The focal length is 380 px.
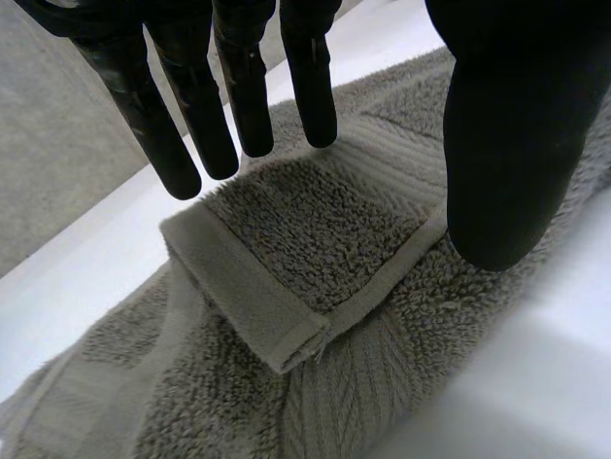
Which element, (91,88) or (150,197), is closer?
(150,197)

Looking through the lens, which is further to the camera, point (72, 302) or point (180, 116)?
point (180, 116)

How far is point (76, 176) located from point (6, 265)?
0.158m

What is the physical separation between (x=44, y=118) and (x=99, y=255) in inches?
11.92

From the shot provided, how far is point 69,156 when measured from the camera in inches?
22.36

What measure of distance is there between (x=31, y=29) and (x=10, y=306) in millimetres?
382

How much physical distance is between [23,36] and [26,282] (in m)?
0.338

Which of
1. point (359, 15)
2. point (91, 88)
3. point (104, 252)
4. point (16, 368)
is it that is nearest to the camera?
point (16, 368)

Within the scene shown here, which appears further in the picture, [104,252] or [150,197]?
[150,197]

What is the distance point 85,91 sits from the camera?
57.0 cm

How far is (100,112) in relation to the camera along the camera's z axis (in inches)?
23.03

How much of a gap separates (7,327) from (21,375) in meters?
0.121

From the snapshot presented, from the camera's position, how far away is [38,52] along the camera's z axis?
528mm

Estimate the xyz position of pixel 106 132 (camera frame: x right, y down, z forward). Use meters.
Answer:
(-0.311, -0.151, 0.594)

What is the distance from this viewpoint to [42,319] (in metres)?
0.318

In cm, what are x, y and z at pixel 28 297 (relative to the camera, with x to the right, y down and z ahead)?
(-28.2, 6.9, 38.6)

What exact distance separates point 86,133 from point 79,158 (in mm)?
40

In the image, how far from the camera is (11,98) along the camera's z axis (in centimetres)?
51.8

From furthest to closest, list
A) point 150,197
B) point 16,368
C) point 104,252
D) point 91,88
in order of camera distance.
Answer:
point 91,88, point 150,197, point 104,252, point 16,368

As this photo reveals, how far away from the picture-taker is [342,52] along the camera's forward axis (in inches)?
21.08

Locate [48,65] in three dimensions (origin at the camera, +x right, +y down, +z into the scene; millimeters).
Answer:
(-363, -231, 537)

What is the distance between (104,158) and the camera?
0.597 m

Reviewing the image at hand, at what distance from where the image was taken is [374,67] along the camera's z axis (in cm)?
39.7
